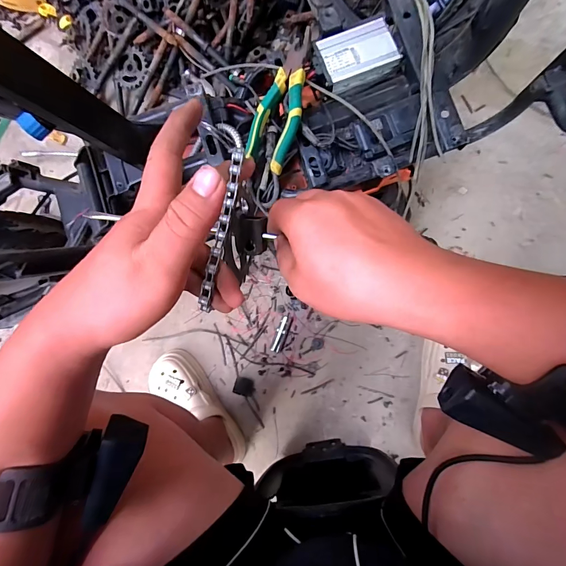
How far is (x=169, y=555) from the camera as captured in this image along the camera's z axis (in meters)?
0.287

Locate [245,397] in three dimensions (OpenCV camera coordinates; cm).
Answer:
(-8.5, 25.8, 77.2)

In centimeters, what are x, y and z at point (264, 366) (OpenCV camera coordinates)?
(-4.2, 18.7, 76.7)

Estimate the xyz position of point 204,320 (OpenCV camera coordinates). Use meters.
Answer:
(-0.181, 0.086, 0.785)

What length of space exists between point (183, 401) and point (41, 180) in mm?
473

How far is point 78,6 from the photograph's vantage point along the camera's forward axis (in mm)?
837

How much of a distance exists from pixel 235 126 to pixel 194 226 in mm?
375

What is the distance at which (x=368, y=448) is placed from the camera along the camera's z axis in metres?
0.724

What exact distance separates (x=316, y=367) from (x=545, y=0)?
2.964 ft

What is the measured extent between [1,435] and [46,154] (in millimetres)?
897

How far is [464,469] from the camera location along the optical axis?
0.293 m

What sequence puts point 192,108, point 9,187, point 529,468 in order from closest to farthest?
1. point 192,108
2. point 529,468
3. point 9,187

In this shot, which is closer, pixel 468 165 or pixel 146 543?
pixel 146 543

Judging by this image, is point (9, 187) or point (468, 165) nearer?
point (9, 187)

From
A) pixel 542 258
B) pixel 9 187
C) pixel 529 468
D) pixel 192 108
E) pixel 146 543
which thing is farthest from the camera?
pixel 542 258

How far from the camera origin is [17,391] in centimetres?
18.3

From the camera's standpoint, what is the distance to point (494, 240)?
713mm

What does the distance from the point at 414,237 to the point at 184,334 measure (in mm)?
675

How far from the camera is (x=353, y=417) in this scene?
0.737 meters

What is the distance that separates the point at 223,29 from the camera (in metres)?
0.764

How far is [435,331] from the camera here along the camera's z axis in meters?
0.185

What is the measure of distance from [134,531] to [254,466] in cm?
51.8

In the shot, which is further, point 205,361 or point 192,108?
point 205,361
